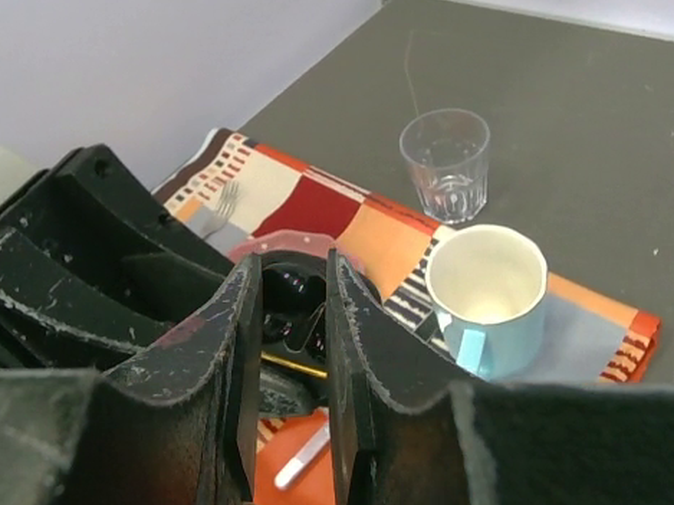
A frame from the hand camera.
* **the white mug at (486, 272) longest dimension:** 4.4 inches
